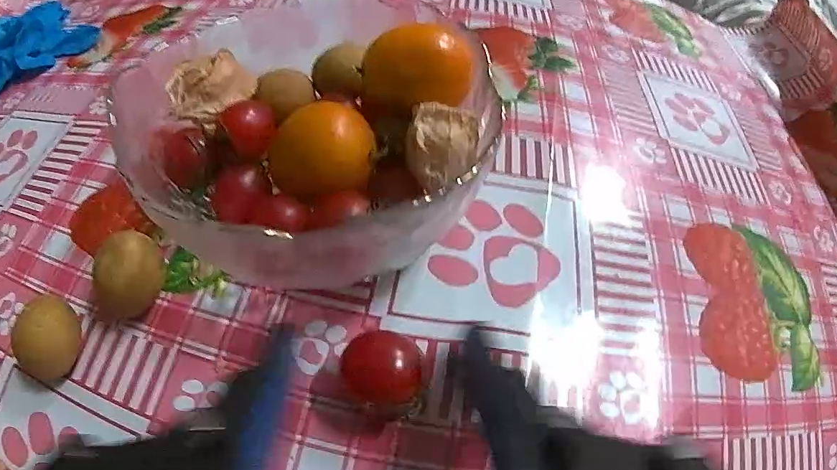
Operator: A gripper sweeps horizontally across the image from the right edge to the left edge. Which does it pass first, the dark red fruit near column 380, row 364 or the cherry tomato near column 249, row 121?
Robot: the dark red fruit
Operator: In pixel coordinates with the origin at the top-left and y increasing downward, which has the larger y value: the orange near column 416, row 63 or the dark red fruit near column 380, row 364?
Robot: the dark red fruit
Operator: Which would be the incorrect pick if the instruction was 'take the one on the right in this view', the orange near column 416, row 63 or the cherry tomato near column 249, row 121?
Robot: the cherry tomato
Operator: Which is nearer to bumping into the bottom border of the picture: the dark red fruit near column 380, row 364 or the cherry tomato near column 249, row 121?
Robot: the dark red fruit
